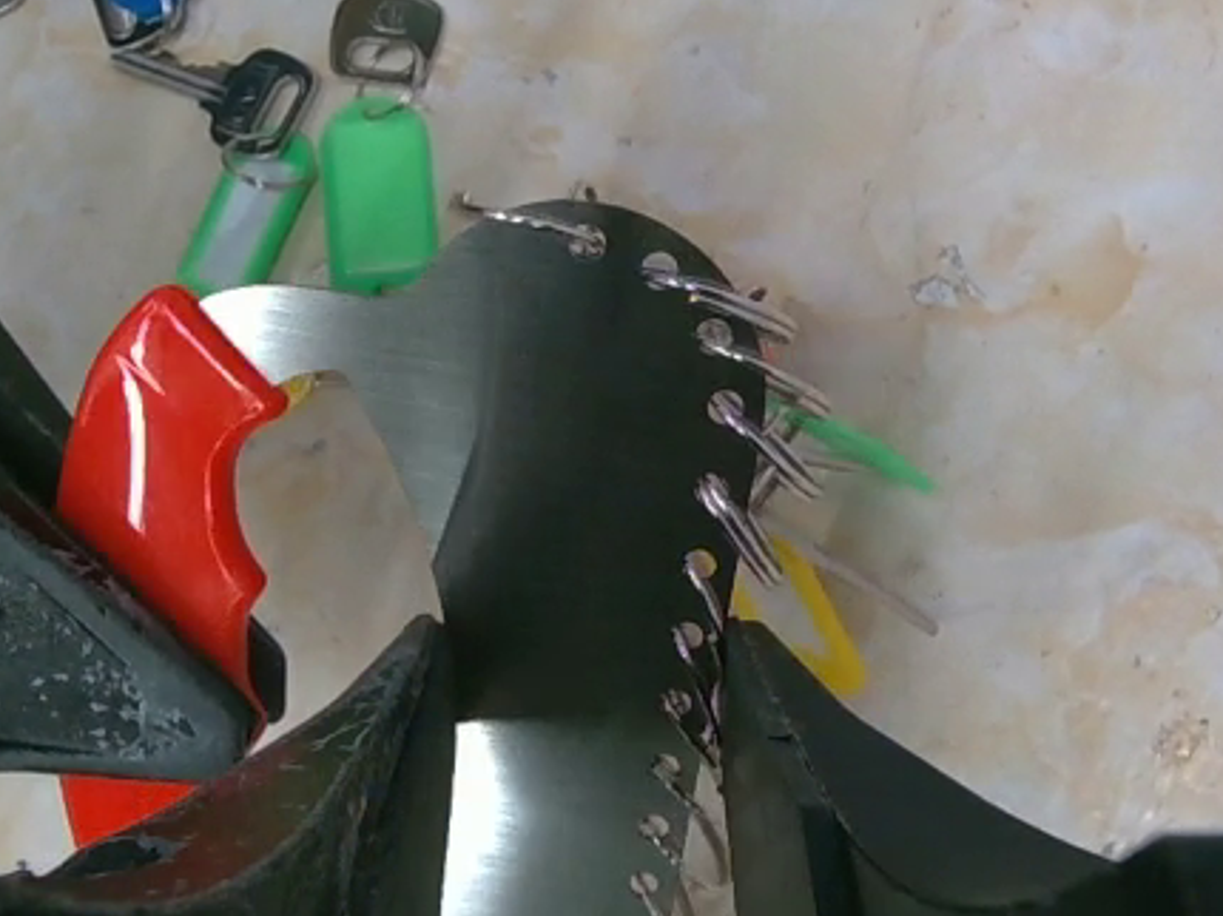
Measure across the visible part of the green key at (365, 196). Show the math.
Physical size ≈ 2.2 cm
Opposite edges: (326, 199), (433, 191)
Size in pixels = sqrt((433 - 326)^2 + (199 - 191)^2) = 107 px
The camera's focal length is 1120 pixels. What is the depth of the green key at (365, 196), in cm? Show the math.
Depth = focal length * physical size / size in pixels = 1120 * 2.2 / 107 = 23.0 cm
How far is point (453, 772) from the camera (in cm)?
12.0
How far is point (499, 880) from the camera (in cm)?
15.3
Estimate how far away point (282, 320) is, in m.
0.138
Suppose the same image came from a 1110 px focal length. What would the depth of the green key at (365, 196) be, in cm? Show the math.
Depth = focal length * physical size / size in pixels = 1110 * 2.2 / 107 = 22.8 cm
